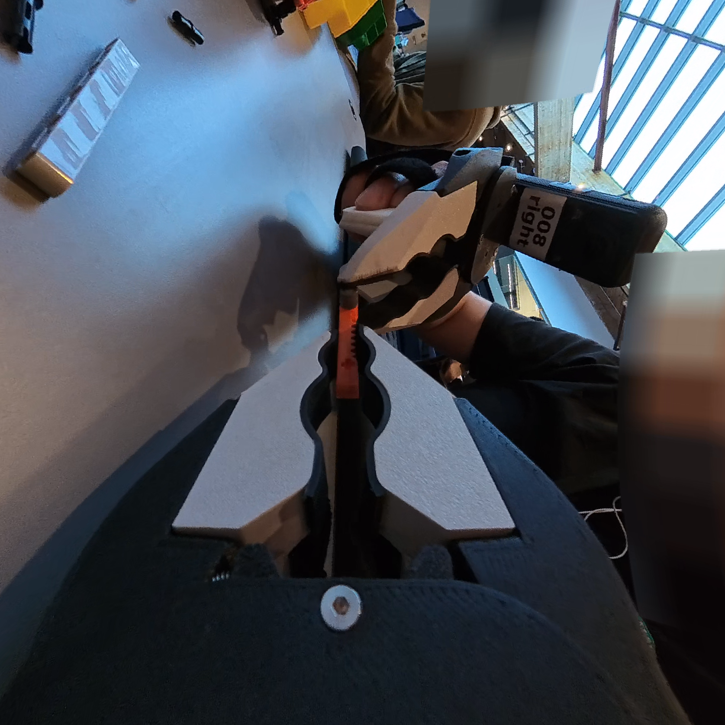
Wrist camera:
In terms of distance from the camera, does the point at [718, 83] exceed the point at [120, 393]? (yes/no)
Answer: Yes.
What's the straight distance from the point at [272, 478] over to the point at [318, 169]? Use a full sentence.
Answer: The real-world distance between the point at [272, 478] and the point at [318, 169] is approximately 316 millimetres.
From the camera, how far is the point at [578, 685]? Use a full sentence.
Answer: The range from the camera to the point at [578, 685] is 44 millimetres.
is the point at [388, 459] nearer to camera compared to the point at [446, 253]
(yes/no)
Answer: Yes.
